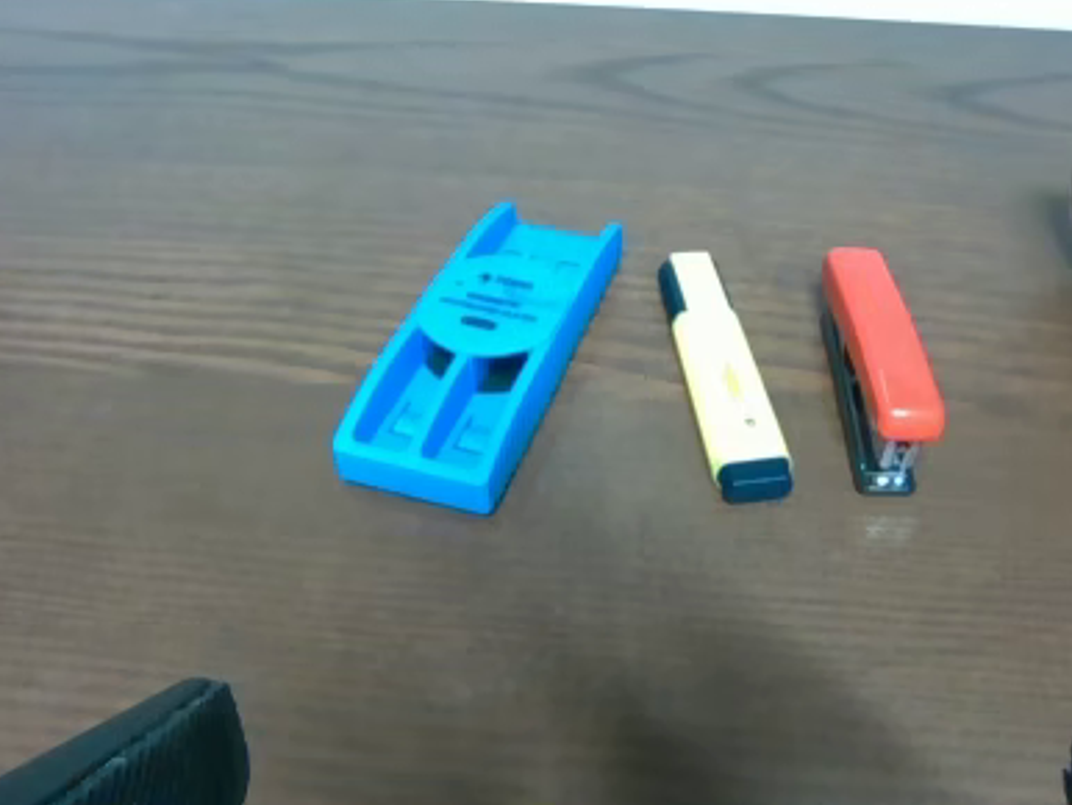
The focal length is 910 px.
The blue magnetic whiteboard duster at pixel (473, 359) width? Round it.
2 inches
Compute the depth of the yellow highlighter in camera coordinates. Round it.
12 inches
